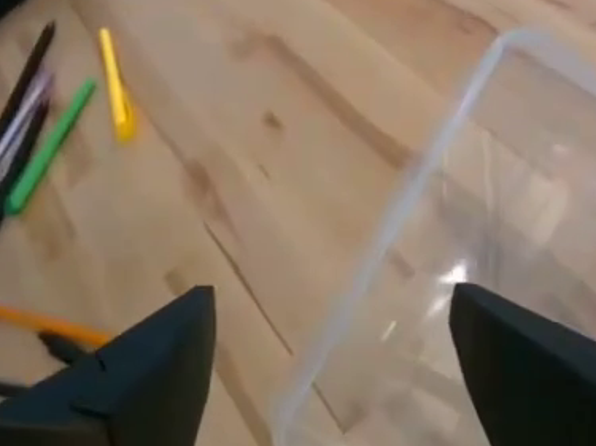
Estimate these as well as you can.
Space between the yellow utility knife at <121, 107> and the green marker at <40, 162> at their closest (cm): 1.5 cm
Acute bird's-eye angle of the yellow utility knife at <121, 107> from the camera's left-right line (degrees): 71 degrees
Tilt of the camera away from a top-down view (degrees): 31 degrees
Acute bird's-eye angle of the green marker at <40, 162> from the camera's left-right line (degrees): 64 degrees
